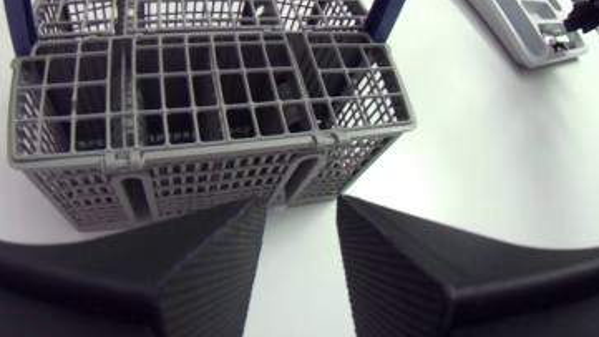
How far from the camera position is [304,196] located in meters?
0.288

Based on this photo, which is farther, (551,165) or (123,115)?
(551,165)

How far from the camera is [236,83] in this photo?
19.4cm

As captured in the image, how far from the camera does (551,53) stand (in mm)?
484

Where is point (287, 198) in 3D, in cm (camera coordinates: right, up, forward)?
(-0.9, -2.2, 27.8)

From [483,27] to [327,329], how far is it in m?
0.488

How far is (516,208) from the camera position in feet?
1.179

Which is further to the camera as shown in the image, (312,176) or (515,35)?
(515,35)

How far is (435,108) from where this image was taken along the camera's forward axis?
38.8cm

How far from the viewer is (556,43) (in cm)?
53.0

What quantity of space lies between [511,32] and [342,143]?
43.0cm

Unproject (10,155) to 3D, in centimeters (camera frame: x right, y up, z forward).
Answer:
(-13.0, 0.0, 13.3)

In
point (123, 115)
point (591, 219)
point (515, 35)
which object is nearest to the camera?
point (123, 115)

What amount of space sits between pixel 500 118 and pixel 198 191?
370mm

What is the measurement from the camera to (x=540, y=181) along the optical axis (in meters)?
0.388

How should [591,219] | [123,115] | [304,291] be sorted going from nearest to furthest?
1. [123,115]
2. [304,291]
3. [591,219]

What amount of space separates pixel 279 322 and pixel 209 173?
126mm

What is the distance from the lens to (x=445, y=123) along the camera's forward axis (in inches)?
15.05

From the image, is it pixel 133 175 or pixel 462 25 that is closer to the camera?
pixel 133 175

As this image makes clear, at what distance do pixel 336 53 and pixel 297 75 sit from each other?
3.5 centimetres

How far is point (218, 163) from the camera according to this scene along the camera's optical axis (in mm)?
192

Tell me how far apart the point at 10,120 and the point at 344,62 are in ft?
0.607

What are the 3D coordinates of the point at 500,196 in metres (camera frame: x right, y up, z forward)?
(0.212, -0.037, 0.360)
